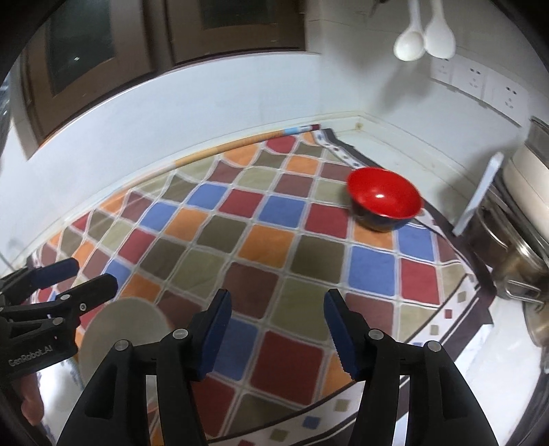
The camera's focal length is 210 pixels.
[INFO] farther one between the spot at (291, 264) and the spot at (390, 328): the spot at (291, 264)
[INFO] distance from camera to the spot at (157, 139): 13.9 inches
[INFO] distance camera to the red bowl at (384, 202): 11.9 inches
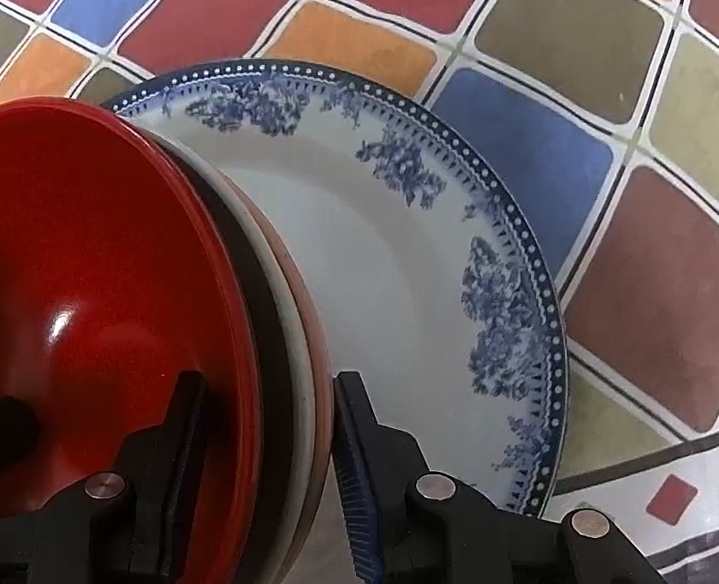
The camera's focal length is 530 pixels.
[INFO] farther one between the spot at (140, 487) and the spot at (120, 299): the spot at (120, 299)
[INFO] distance from camera to the spot at (685, 124): 6.3 inches
[INFO] distance camera to the spot at (640, 349): 5.9 inches
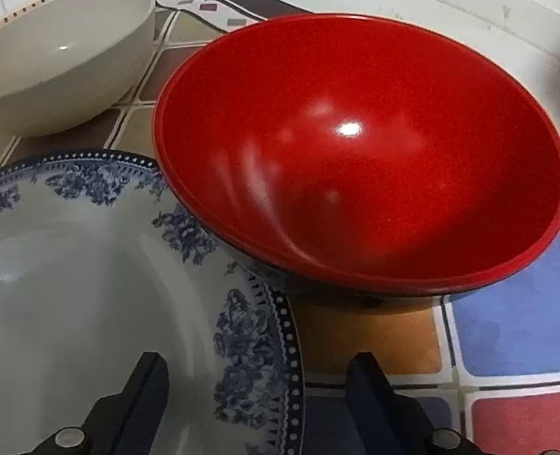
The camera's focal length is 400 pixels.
[INFO] farther one between the spot at (534, 32) and the spot at (216, 266): the spot at (534, 32)
[INFO] distance from camera to the spot at (68, 329): 5.0 inches
[INFO] distance camera to the chequered cloth at (524, 319): 5.0 inches
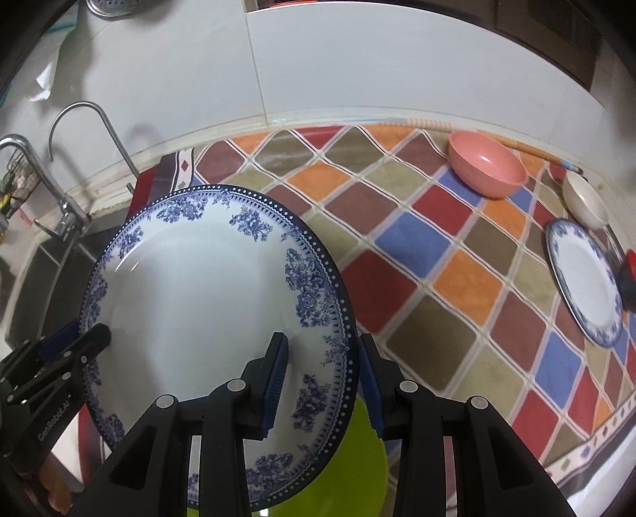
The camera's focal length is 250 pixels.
[INFO] farther one between the spot at (407, 182) and the colourful diamond-patterned mat at (417, 247): the spot at (407, 182)
[INFO] distance from camera to the spot at (199, 202): 5.5 inches
[INFO] distance camera to the spot at (269, 238): 5.2 inches
